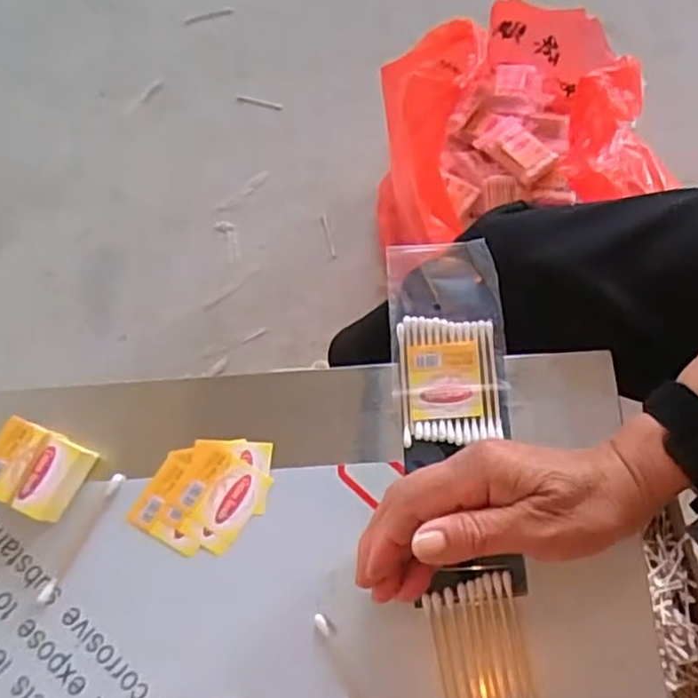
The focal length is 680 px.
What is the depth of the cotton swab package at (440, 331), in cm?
39.9
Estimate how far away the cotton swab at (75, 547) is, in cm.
36.3
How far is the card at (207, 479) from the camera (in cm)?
37.3
